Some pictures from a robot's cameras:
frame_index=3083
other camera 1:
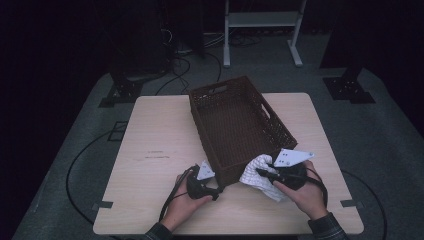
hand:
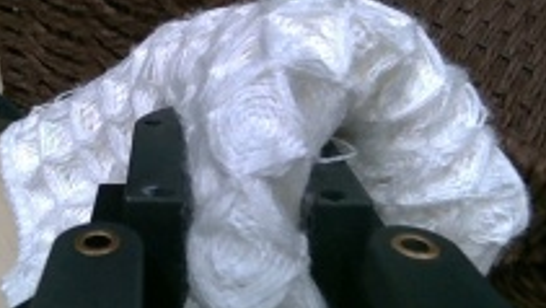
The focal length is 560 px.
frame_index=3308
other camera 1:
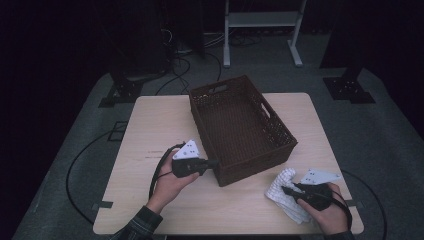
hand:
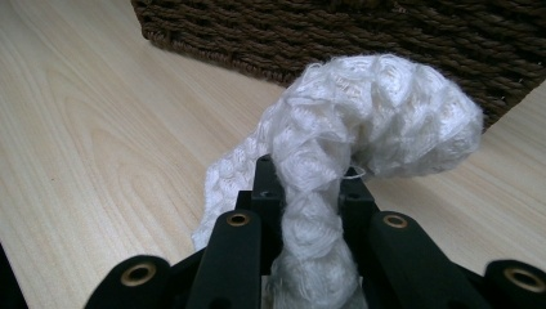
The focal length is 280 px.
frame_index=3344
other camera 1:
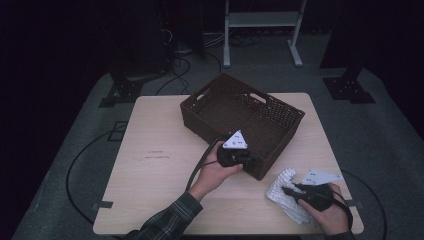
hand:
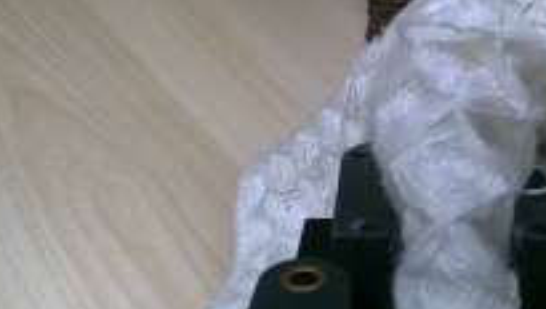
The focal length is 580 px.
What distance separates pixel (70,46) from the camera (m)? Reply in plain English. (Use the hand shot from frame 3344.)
Its depth is about 0.214 meters.

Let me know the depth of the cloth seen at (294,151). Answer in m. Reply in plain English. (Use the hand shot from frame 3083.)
About 0.079 meters from the camera.

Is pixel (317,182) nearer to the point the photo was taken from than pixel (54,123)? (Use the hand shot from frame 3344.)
Yes

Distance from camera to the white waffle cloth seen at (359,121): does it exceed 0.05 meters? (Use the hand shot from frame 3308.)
Yes

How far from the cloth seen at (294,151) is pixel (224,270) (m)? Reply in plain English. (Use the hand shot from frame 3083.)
That's roughly 0.019 meters.

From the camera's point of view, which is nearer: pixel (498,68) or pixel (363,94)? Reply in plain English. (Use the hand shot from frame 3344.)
Should be pixel (498,68).

